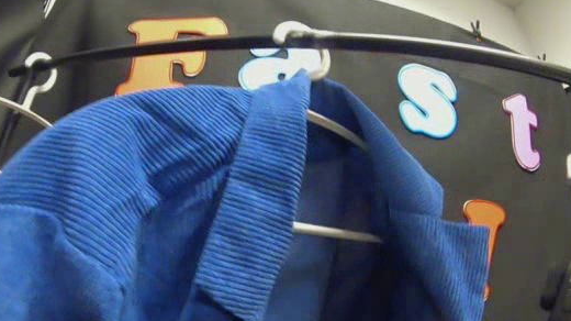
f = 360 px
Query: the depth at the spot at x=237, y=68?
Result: 844 mm
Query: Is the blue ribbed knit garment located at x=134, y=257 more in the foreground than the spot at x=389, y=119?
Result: Yes
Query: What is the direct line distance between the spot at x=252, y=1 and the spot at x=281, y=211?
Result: 933 mm
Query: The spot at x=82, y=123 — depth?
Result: 175 mm
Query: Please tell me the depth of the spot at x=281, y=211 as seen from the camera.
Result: 200 mm
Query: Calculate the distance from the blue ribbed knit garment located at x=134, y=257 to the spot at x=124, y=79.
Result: 740 mm
